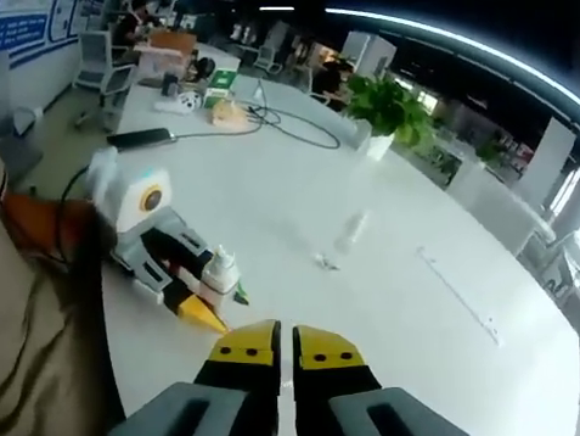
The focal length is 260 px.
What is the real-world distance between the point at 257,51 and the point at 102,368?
553.7cm

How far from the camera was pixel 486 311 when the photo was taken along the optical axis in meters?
0.425

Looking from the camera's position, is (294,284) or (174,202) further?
(174,202)

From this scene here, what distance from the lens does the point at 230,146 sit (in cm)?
61.9

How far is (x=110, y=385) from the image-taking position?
6.50 inches

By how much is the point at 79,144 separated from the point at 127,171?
7.045 feet

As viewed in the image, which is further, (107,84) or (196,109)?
(107,84)

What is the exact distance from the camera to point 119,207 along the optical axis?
0.191 m

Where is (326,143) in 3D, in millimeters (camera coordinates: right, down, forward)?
(134, -273, 910)

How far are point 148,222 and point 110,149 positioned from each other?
0.084m

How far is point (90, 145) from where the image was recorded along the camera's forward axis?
1.580 meters

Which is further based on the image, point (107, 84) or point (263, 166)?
point (107, 84)

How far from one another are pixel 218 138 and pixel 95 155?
0.479 m

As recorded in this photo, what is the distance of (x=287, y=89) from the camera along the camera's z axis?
1.619 m

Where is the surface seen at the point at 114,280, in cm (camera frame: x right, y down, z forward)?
(-20.3, 7.6, 24.4)

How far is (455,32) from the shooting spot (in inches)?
94.08

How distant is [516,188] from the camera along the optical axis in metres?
3.102
